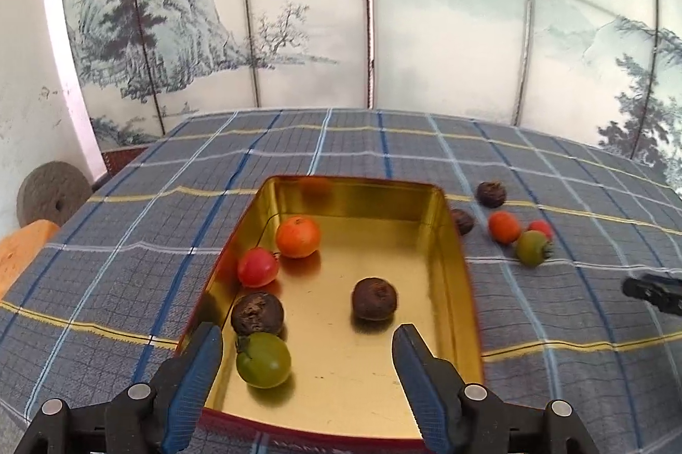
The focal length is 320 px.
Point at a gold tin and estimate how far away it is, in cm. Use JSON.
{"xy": [444, 256], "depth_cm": 26.3}
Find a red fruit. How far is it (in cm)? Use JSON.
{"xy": [258, 267], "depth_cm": 25.4}
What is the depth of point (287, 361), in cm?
18.9
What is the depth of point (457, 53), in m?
0.753
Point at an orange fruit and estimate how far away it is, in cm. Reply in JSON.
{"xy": [298, 236], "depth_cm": 27.5}
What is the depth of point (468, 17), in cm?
66.7
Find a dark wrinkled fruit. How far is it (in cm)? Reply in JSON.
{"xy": [258, 314], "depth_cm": 21.7}
